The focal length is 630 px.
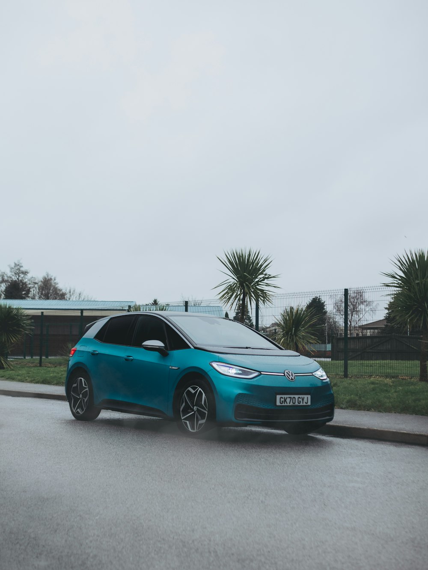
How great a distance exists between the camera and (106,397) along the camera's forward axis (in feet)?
30.1

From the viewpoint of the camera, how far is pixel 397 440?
7.99 m

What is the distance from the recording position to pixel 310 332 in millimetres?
15227

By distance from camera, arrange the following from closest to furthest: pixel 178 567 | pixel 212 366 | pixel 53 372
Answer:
pixel 178 567 → pixel 212 366 → pixel 53 372

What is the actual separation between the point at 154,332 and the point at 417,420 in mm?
4033

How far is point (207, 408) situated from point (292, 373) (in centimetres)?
113

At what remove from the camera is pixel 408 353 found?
1415 cm

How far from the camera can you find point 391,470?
615 centimetres

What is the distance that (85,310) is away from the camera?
923 inches

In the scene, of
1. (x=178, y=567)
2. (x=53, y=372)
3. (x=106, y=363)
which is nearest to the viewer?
(x=178, y=567)

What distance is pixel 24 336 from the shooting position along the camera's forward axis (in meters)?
25.4

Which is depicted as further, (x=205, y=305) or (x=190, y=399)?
(x=205, y=305)

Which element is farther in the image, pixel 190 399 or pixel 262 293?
pixel 262 293

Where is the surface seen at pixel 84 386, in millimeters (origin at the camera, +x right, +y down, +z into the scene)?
(-1972, 1553, 9625)

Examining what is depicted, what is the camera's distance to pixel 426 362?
13695mm

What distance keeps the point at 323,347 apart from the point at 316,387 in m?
7.49

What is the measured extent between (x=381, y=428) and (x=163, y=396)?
2.89 metres

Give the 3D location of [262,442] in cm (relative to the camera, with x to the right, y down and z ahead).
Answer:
(61, 199, 796)

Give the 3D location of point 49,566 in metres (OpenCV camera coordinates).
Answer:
(-0.91, 1.56, 3.49)

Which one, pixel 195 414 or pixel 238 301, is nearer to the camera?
pixel 195 414

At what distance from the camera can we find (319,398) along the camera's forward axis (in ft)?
25.9

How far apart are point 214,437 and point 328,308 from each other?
755 centimetres

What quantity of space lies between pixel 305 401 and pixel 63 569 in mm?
4694
